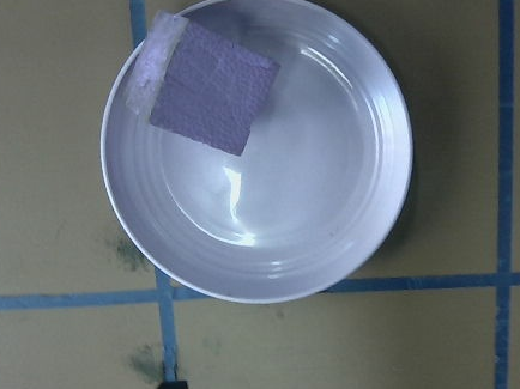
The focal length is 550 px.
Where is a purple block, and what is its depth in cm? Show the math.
Position in the image: (216, 86)
Edge pixels: (191, 138), (234, 45)
Apparent size = sqrt((234 - 191)^2 + (138 - 45)^2) = 102 px
Real size ≈ 6.2 cm
Depth = focal length * real size / apparent size = 550 * 6.2 / 102 = 33.4 cm
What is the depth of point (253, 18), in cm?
35.1
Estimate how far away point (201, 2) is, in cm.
33.8
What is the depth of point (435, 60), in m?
0.37
